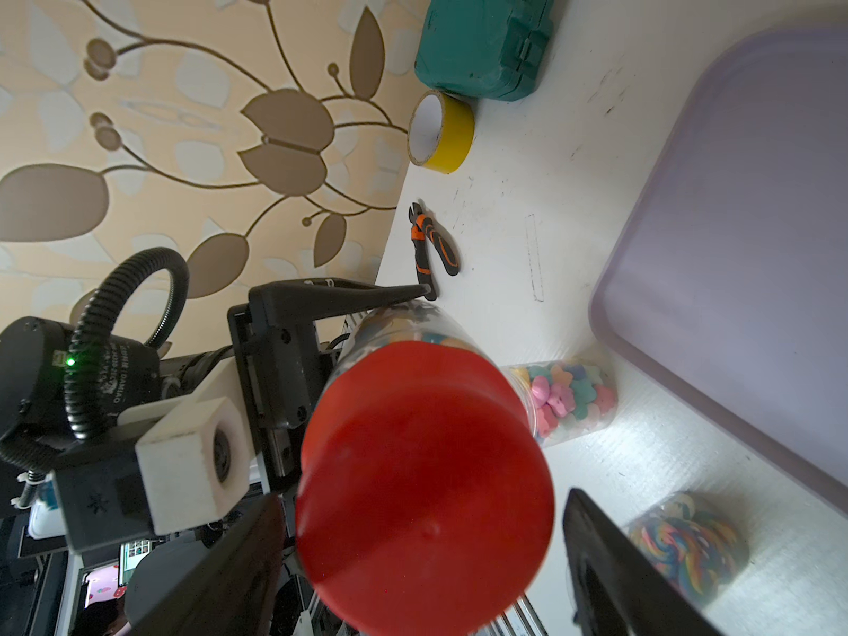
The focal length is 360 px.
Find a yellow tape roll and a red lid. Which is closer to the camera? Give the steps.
Yellow tape roll: at (442, 126), depth ≈ 44.0 cm
Red lid: at (424, 506), depth ≈ 7.9 cm
Compare the depths: 7.9 < 44.0
Answer: red lid
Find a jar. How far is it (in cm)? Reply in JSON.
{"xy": [686, 535], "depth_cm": 21.6}
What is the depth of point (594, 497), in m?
0.324
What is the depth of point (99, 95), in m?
0.446
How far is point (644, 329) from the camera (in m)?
0.287
